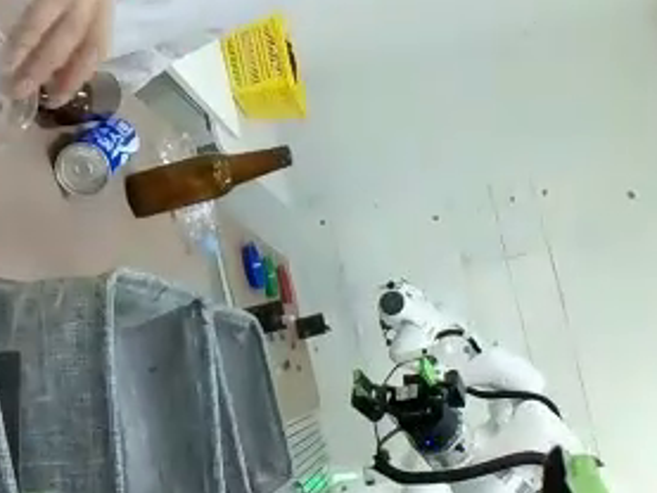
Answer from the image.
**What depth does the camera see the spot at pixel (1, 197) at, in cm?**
I'd say 60.6 cm.

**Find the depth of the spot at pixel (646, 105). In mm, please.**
Depth: 3919 mm.

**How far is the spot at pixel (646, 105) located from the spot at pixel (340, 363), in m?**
My estimate is 1.937 m.

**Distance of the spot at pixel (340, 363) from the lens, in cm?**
Around 409.3 cm.

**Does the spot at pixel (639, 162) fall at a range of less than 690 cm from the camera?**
yes

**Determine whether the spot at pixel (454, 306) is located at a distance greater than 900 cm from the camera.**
no

